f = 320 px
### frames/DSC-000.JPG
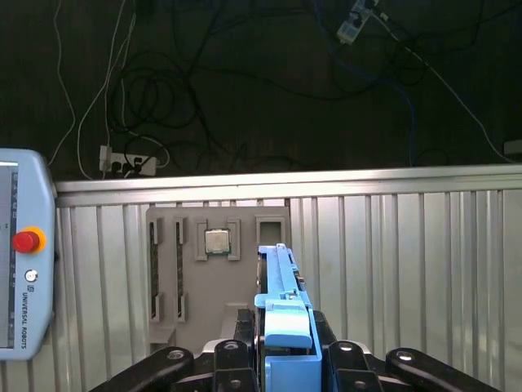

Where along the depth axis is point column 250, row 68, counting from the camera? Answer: About 4.2 ft.
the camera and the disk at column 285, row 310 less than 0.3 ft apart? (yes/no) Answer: No.
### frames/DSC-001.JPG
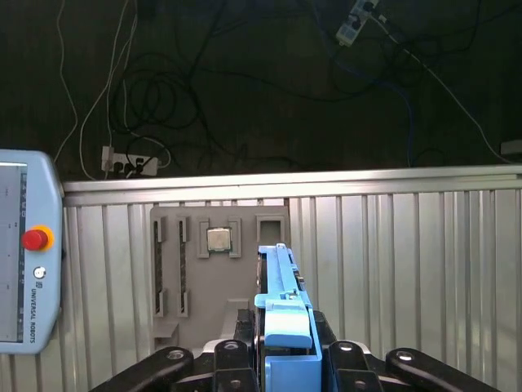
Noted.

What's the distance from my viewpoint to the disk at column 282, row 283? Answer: About 0.6 ft.
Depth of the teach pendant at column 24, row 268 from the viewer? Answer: About 1.5 ft.
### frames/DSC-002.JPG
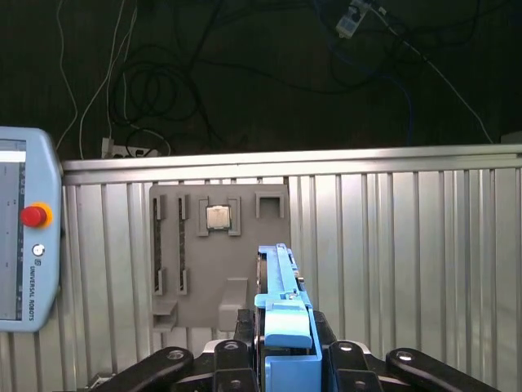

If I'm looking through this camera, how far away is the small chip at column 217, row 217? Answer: About 1.6 ft.
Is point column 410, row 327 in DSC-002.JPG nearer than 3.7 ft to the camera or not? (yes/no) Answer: Yes.
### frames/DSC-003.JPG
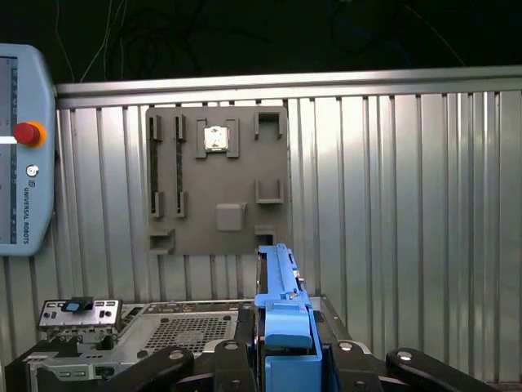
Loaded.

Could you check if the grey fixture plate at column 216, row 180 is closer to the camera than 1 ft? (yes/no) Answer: No.
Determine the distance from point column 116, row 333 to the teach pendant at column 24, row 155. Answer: About 0.9 ft.
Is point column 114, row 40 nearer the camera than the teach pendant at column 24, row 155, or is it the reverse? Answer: The teach pendant at column 24, row 155.
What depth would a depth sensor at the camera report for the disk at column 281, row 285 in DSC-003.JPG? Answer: About 0.6 ft.
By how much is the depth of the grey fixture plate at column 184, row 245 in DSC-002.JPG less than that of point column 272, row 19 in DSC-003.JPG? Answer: 2.6 ft.
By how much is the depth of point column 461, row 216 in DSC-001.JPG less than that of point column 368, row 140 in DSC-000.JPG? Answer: 2.7 ft.
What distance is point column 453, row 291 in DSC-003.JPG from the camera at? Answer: About 1.6 ft.
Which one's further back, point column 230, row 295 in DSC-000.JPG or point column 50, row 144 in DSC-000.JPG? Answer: Point column 50, row 144 in DSC-000.JPG.
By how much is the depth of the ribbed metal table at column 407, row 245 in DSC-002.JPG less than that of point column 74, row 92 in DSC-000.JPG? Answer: 2.6 ft.
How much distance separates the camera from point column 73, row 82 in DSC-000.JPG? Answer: About 4.2 ft.
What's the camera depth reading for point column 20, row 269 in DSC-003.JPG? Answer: About 1.6 ft.
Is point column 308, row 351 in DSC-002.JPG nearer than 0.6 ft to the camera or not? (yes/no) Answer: Yes.
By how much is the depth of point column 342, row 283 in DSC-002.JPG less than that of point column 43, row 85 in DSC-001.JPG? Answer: 2.6 ft.
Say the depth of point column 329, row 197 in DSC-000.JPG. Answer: About 1.6 ft.
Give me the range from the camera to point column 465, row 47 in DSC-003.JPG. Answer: About 4.3 ft.
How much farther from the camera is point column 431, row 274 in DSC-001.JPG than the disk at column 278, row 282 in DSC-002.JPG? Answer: 1.1 ft.
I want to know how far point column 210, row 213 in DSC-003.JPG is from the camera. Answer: About 1.6 ft.
